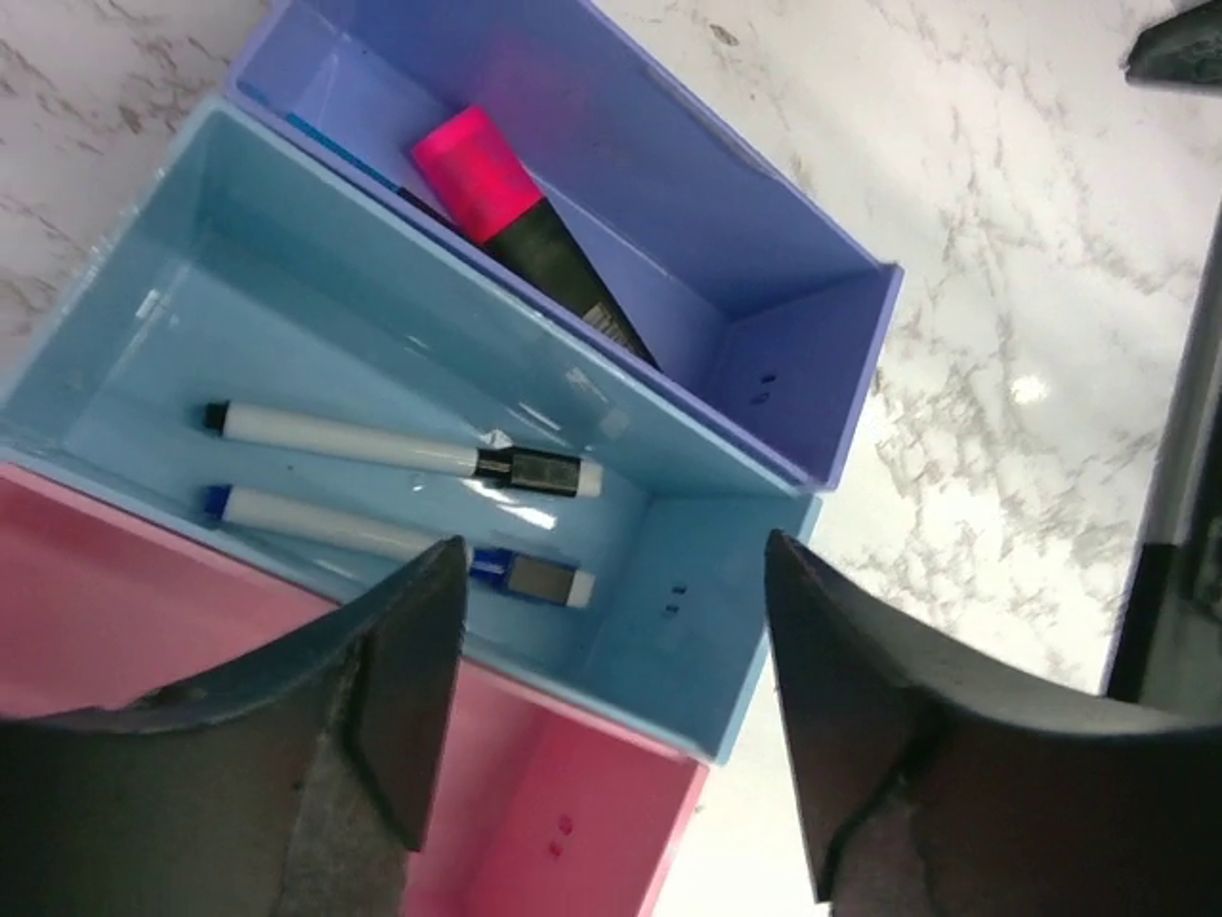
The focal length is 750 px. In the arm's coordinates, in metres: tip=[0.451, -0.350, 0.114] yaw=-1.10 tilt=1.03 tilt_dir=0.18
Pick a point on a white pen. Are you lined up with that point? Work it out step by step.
White pen: pixel (516, 467)
Going straight down, the gripper lands at: (494, 545)
Error right in the picture ≈ 0.004 m
Error up in the picture ≈ 0.024 m
Picture right, in the arm's axes = (cos(yaw), sin(yaw)) = (cos(-1.10), sin(-1.10)) = (0.454, -0.891)
Picture up, in the arm's axes = (-sin(yaw), cos(yaw)) = (0.891, 0.454)
Move = error right × picture right + error up × picture up = 0.004 × (0.454, -0.891) + 0.024 × (0.891, 0.454) = (0.023, 0.007) m
Goal = tip + move = (0.451, -0.350) + (0.023, 0.007) = (0.474, -0.343) m
Distance to move = √(0.023² + 0.007²) = 0.024 m
Lined up (within 0.02 m)? 0.024 ≥ 0.02, so no
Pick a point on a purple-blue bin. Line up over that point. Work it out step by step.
Purple-blue bin: pixel (757, 304)
Going straight down, the gripper lands at: (494, 545)
Error right in the picture ≈ 0.091 m
Error up in the picture ≈ 0.083 m
Picture right, in the arm's axes = (cos(yaw), sin(yaw)) = (cos(-1.10), sin(-1.10)) = (0.454, -0.891)
Picture up, in the arm's axes = (-sin(yaw), cos(yaw)) = (0.891, 0.454)
Move = error right × picture right + error up × picture up = 0.091 × (0.454, -0.891) + 0.083 × (0.891, 0.454) = (0.115, -0.043) m
Goal = tip + move = (0.451, -0.350) + (0.115, -0.043) = (0.566, -0.393) m
Distance to move = √(0.115² + (-0.043)²) = 0.123 m
Already lined up (within 0.02 m)? 0.123 ≥ 0.02, so no
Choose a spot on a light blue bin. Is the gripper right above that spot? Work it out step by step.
Light blue bin: pixel (256, 281)
Going straight down, the gripper lands at: (494, 545)
Error right in the picture ≈ -0.068 m
Error up in the picture ≈ 0.072 m
Picture right, in the arm's axes = (cos(yaw), sin(yaw)) = (cos(-1.10), sin(-1.10)) = (0.454, -0.891)
Picture up, in the arm's axes = (-sin(yaw), cos(yaw)) = (0.891, 0.454)
Move = error right × picture right + error up × picture up = -0.068 × (0.454, -0.891) + 0.072 × (0.891, 0.454) = (0.033, 0.093) m
Goal = tip + move = (0.451, -0.350) + (0.033, 0.093) = (0.484, -0.257) m
Distance to move = √(0.033² + 0.093²) = 0.099 m
Lined up (within 0.02 m)? 0.099 ≥ 0.02, so no
